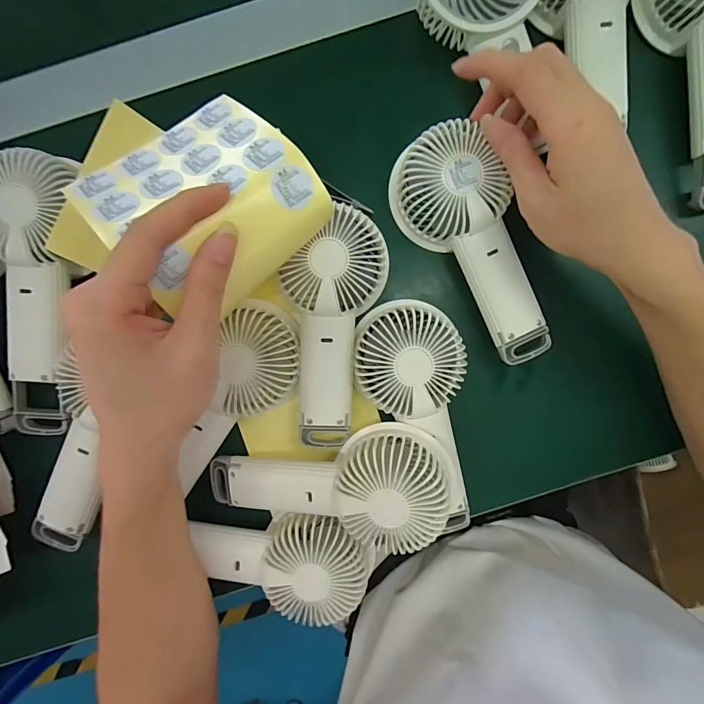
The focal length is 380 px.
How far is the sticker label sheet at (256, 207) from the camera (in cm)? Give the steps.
Edge pixels: (153, 299), (308, 161)
True size ≈ 11.5 cm
Apparent size = √((308 − 153)² + (299 − 161)²) = 208 px
Distance from the camera = focal length × true size ÷ apparent size = 380 × 11.5 ÷ 208 = 21.0 cm
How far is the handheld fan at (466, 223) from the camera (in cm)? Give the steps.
Edge pixels: (414, 140), (550, 347)
True size ≈ 18.6 cm
Apparent size = √((550 − 414)² + (347 − 140)²) = 248 px
Distance from the camera = focal length × true size ÷ apparent size = 380 × 18.6 ÷ 248 = 28.5 cm
